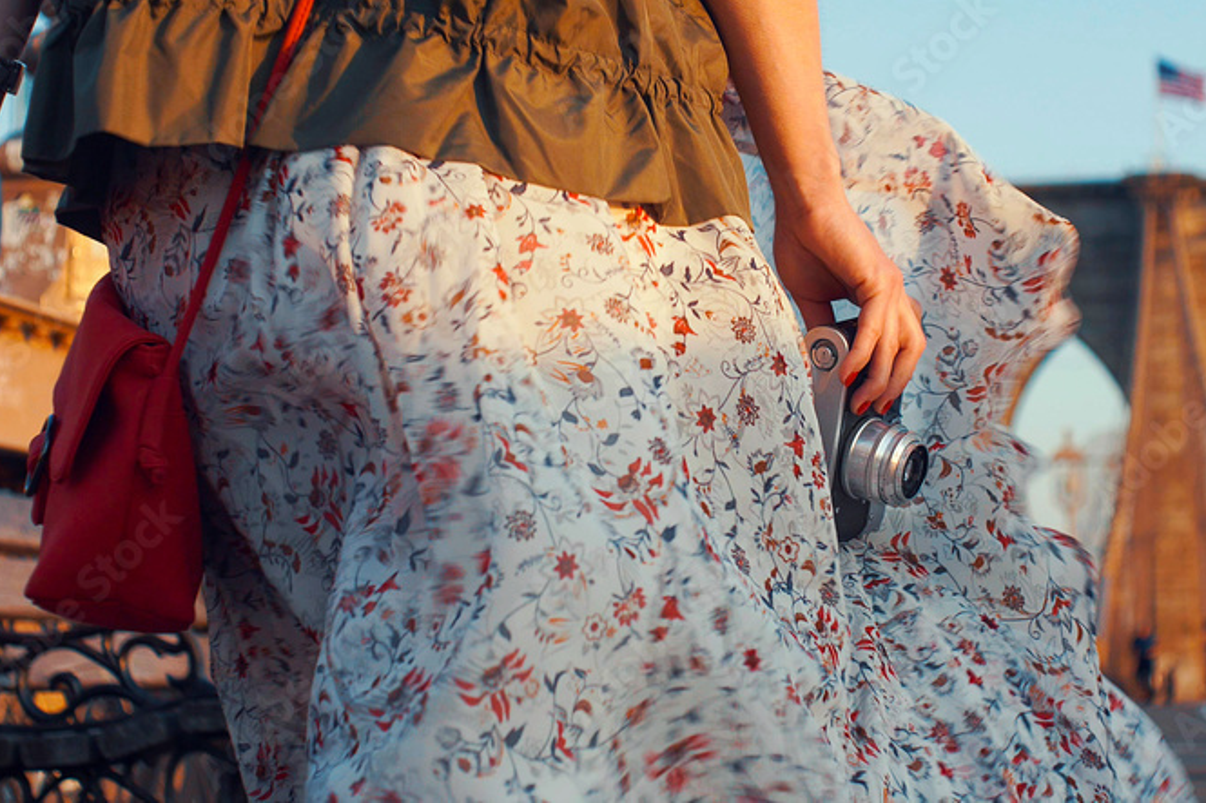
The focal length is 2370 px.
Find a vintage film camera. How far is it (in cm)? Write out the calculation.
Location: (860, 441)
Edge pixels: (824, 325), (884, 517)
Size in pixels = √((884 − 824)² + (517 − 325)²) = 201 px
Actual size ≈ 13.0 cm
Depth = focal length × actual size / size in pixels = 2370 × 13.0 / 201 = 153.3 cm
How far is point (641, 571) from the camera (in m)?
1.277
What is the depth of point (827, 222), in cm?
150.7
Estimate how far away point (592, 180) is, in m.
1.344
